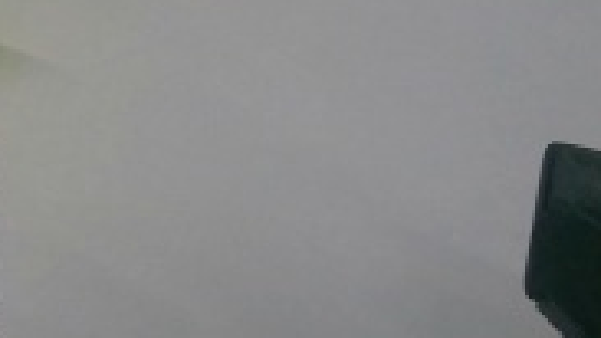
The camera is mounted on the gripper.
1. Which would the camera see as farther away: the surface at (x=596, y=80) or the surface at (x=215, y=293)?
It's the surface at (x=596, y=80).
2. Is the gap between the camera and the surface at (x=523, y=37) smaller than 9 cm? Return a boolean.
False
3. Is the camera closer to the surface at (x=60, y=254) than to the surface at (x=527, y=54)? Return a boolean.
True
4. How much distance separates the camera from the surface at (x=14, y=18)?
22.0 cm.
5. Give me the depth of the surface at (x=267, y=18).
About 21.8 cm from the camera.
